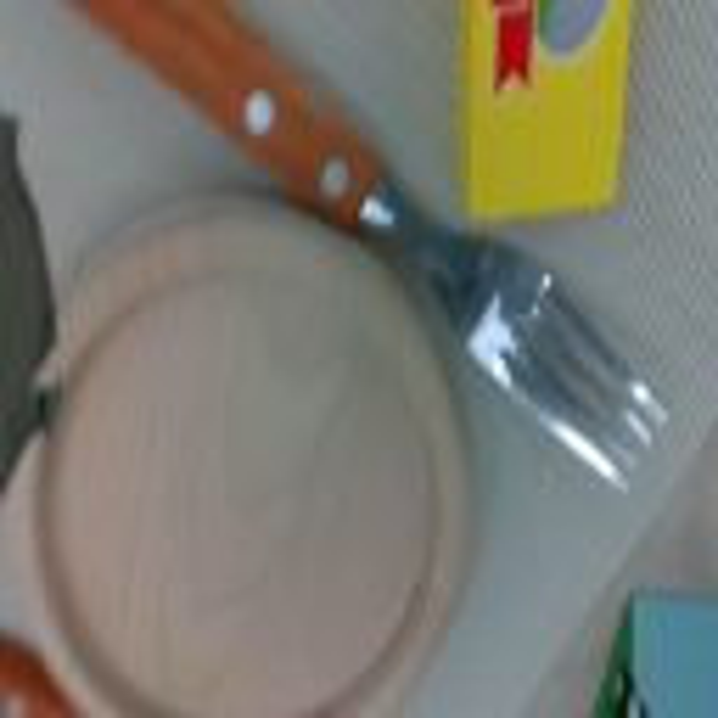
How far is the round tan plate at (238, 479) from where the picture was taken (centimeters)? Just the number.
21.3

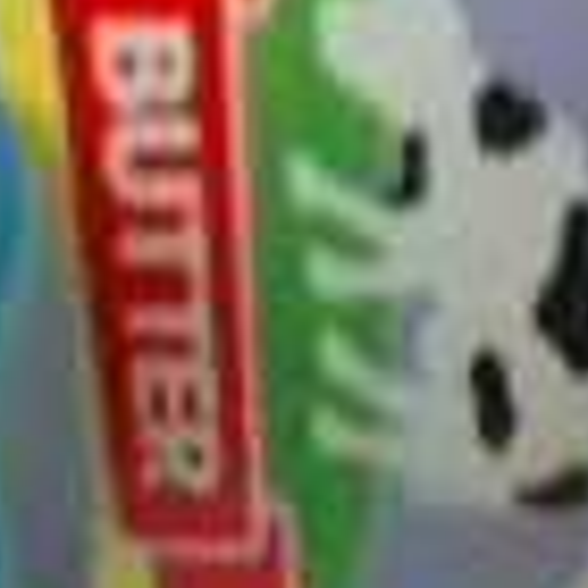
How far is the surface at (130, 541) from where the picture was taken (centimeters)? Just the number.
7.0

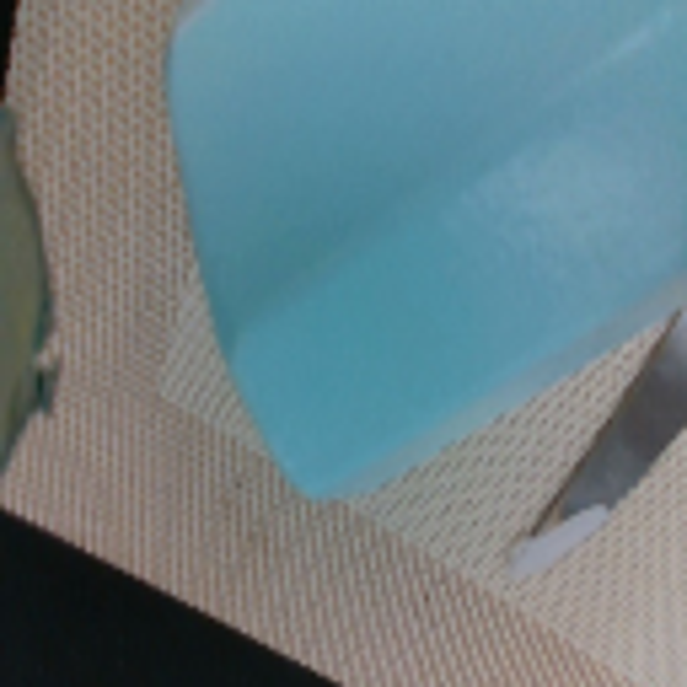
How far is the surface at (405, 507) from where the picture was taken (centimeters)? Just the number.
16.0

